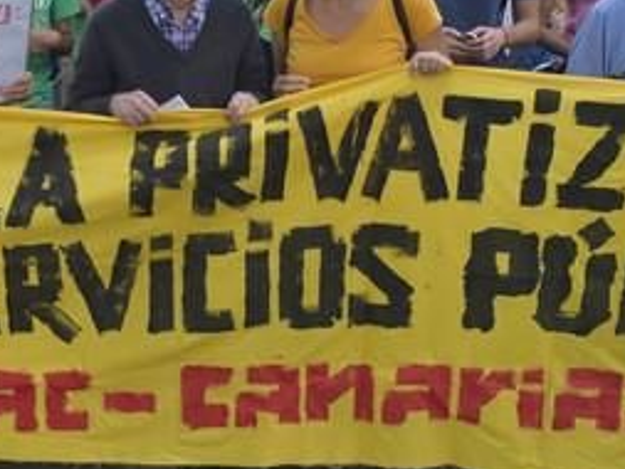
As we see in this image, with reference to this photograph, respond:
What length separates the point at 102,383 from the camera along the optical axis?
3.43 meters

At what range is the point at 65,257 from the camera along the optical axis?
131 inches

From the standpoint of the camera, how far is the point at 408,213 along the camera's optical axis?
11.0 feet

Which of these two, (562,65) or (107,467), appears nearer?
(107,467)

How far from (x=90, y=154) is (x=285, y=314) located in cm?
68

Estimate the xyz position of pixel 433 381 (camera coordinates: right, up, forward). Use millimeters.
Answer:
(328, -397, 3457)

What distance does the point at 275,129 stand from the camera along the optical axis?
3270 millimetres

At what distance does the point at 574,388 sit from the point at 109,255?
130 centimetres

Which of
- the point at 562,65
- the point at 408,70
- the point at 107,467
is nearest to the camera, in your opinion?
the point at 408,70

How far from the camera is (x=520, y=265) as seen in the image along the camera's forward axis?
11.1 feet

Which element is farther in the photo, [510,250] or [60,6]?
[60,6]

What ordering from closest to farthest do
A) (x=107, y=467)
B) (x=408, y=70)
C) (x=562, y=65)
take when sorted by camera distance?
(x=408, y=70), (x=107, y=467), (x=562, y=65)

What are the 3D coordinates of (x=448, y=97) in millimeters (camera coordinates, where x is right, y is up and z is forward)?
(358, 362, 3287)

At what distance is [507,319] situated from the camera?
3410 mm

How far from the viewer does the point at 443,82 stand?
3.29 m

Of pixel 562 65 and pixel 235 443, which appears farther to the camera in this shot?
pixel 562 65

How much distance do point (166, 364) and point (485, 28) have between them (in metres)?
1.62

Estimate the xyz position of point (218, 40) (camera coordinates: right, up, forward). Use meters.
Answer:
(-0.26, 0.54, 3.46)

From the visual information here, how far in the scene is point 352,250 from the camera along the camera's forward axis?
3.37 metres

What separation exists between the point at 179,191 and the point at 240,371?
530 millimetres

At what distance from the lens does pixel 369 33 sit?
141 inches

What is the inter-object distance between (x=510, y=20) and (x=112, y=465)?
87.4 inches

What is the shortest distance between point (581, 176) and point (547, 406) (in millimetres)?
635
